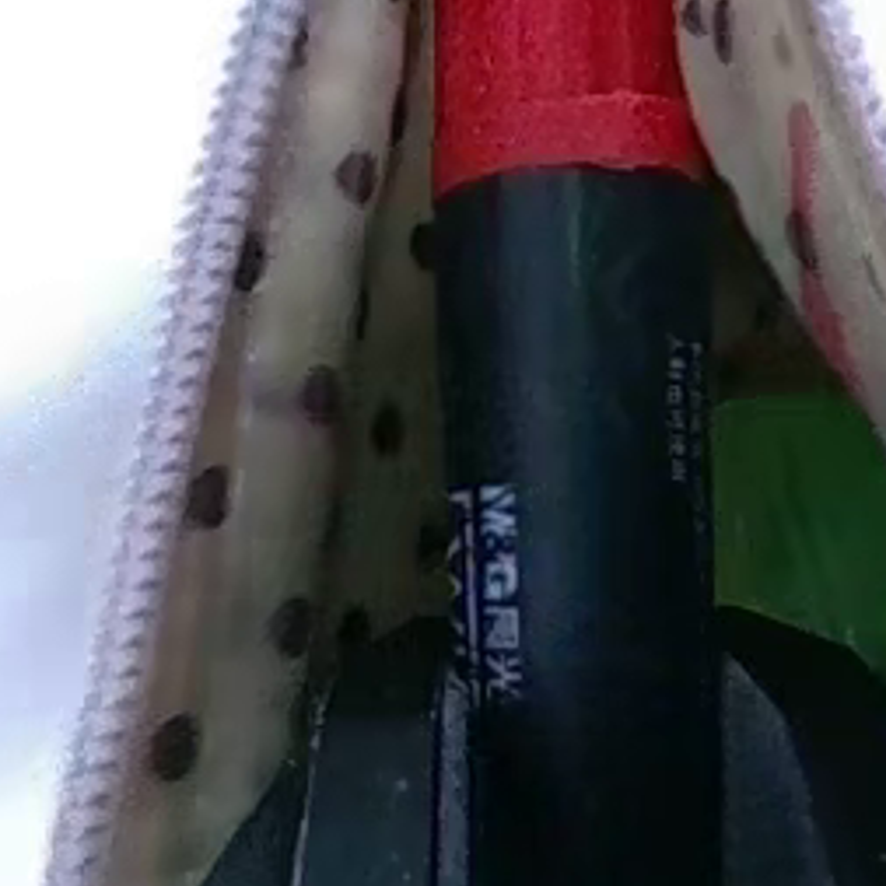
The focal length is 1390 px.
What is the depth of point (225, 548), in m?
0.084
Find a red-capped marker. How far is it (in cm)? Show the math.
Location: (562, 400)
Edges: (455, 540), (710, 538)
Apparent size = sqrt((710 - 455)^2 + (540 - 538)^2) = 255 px
Actual size ≈ 1.6 cm
Depth = focal length * actual size / apparent size = 1390 * 1.6 / 255 = 8.7 cm
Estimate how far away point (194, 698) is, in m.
0.081
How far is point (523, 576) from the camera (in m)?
0.083
